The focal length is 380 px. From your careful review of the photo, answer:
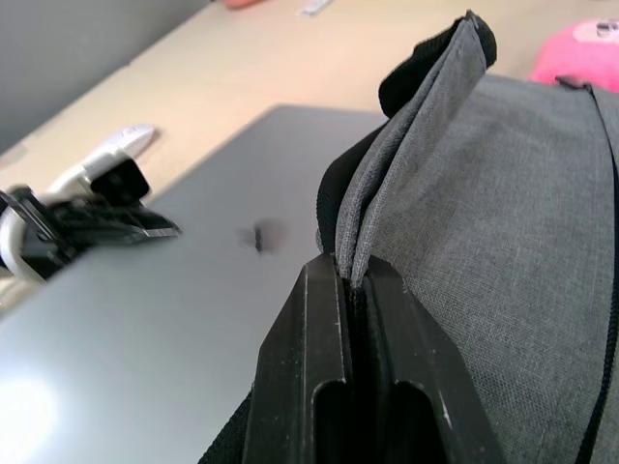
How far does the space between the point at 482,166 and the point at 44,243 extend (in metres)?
0.266

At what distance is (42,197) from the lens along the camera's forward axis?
260 mm

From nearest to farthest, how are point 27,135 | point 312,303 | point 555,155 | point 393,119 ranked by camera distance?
point 312,303 → point 393,119 → point 555,155 → point 27,135

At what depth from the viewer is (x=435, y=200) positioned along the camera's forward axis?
4.93 inches

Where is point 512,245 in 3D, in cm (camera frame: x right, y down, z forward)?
(6.2, 0.4, 11.5)

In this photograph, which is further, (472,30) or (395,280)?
(472,30)

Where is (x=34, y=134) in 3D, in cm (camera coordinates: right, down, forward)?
(-48.7, -17.4, 66.9)

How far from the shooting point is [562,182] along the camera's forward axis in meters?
0.141

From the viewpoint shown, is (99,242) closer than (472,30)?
No

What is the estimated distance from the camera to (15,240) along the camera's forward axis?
0.825ft

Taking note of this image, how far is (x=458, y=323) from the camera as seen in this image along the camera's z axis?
95mm

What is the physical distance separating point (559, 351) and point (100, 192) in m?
0.306

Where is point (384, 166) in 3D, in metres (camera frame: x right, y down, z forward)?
(0.019, -0.016, 0.094)

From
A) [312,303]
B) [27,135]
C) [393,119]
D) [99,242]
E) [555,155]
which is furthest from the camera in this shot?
[27,135]

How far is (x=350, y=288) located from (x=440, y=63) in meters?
0.074

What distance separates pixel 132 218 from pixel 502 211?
0.215 meters

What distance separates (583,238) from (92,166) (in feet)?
1.013

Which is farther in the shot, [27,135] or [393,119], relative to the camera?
[27,135]

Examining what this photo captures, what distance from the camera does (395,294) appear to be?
0.073 m

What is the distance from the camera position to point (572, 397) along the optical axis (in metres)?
0.086

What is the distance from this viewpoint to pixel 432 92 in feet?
0.337

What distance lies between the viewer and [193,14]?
84.6 centimetres
